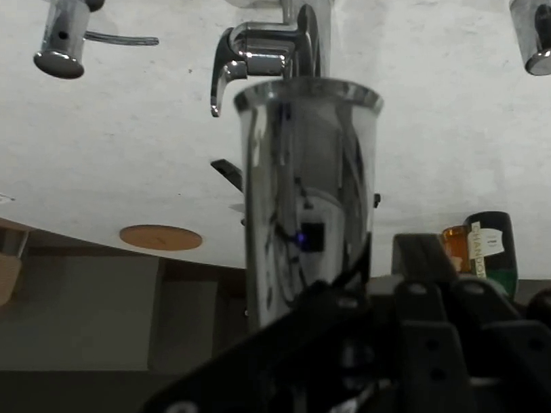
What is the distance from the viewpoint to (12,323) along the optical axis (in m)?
4.346

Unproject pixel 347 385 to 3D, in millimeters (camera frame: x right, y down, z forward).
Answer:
(18, 44, 121)

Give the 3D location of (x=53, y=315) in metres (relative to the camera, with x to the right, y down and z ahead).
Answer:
(-1.860, 0.923, 4.408)

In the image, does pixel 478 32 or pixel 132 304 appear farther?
pixel 132 304

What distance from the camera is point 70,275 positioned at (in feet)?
14.885

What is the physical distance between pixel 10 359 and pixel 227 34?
15.074 feet

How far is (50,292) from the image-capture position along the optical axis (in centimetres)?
446.5

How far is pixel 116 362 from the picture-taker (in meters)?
4.341

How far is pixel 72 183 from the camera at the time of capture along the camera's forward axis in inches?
35.92

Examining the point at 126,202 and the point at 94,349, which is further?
the point at 94,349

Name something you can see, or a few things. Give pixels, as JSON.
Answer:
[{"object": "spout", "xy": [308, 165]}]

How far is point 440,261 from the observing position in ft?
0.467

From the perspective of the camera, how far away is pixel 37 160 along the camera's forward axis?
0.820 meters

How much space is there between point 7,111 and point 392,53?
0.489 metres

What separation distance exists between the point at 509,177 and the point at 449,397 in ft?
2.705

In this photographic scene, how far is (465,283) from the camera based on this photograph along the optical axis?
126 mm

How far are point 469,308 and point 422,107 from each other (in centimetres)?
53.6

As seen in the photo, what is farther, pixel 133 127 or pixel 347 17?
pixel 133 127
